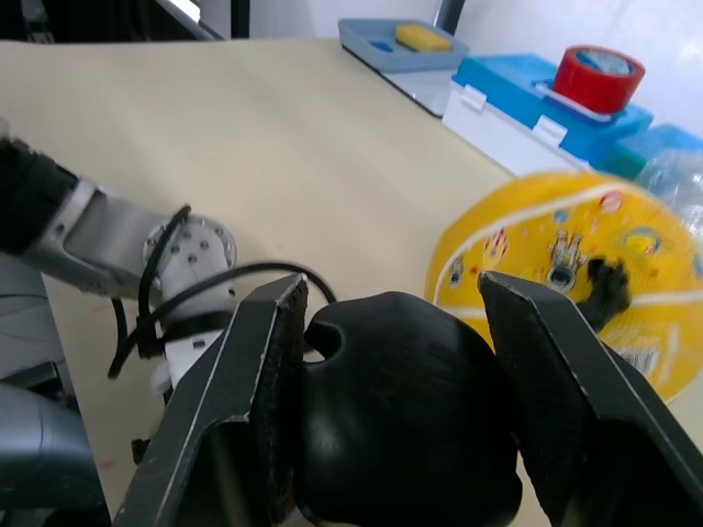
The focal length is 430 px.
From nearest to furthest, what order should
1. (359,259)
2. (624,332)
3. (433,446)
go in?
(433,446)
(624,332)
(359,259)

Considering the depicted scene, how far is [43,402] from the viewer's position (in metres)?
0.437

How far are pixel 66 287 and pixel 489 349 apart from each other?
35.5 centimetres

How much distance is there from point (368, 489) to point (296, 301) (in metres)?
0.039

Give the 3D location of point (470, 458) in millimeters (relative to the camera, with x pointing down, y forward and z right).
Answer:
(33, 69, 19)

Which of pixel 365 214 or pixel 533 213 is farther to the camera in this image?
pixel 365 214

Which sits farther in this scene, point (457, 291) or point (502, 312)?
point (457, 291)

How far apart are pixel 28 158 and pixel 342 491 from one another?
0.265m

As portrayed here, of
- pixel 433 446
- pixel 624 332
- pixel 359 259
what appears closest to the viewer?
pixel 433 446

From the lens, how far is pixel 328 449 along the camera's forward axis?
66 millimetres

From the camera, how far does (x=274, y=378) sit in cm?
7.0

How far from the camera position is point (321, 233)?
438 millimetres

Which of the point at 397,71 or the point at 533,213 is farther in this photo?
the point at 397,71

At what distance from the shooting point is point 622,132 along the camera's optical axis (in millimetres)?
543

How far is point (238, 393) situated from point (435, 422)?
3.2 centimetres

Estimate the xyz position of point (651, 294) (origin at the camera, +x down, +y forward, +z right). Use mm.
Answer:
(20, 224, 160)

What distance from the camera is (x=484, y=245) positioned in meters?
0.254

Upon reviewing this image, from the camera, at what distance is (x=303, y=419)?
2.83 inches

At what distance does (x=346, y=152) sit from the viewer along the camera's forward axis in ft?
1.849

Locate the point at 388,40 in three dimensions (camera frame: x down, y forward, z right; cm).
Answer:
(-45.3, 88.6, 7.8)

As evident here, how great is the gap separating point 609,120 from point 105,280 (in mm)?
596

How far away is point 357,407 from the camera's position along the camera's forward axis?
69 mm

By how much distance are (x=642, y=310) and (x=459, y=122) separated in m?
0.473
